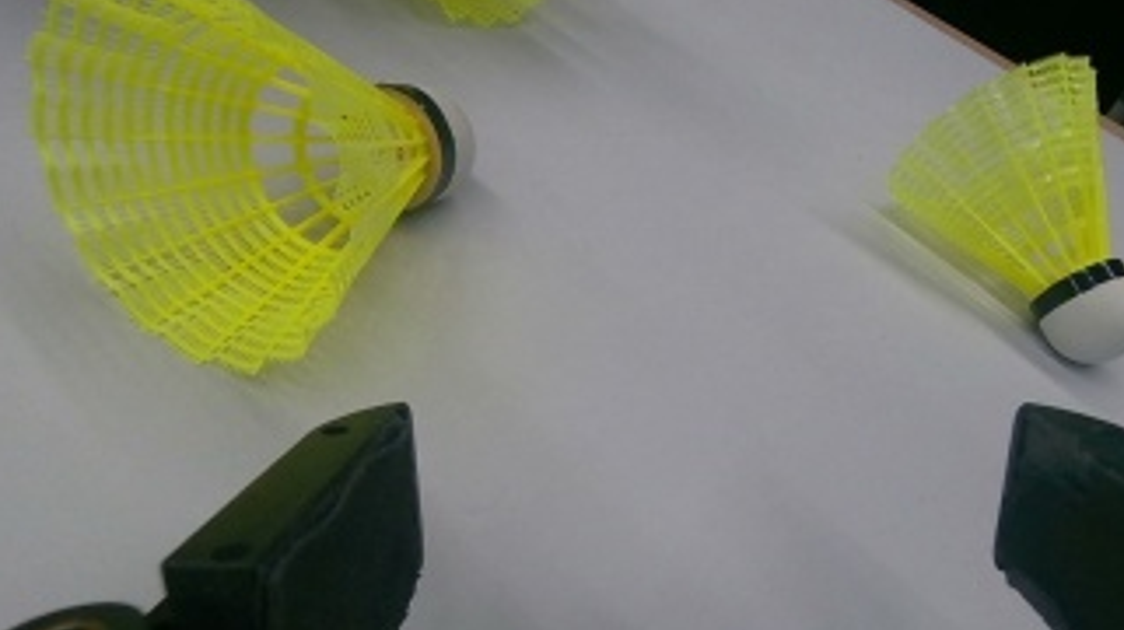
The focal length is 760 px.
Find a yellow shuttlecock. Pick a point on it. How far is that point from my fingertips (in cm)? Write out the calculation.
Where the fingertips would meet: at (706, 439), depth ≈ 11.2 cm
Yellow shuttlecock: at (243, 162), depth ≈ 15.2 cm
Ahead = object depth − fingertip depth = 15.2 − 11.2 = 4.0 cm
Right of the fingertips ≈ -9.0 cm
Down from the fingertips ≈ -5.3 cm
Straight-line distance = √(ahead² + right² + down²) = √(4.0² + (-9.0)² + (-5.3)²) = 11.2 cm
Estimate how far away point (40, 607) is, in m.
0.106
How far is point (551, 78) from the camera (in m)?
0.248
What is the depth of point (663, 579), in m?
0.137
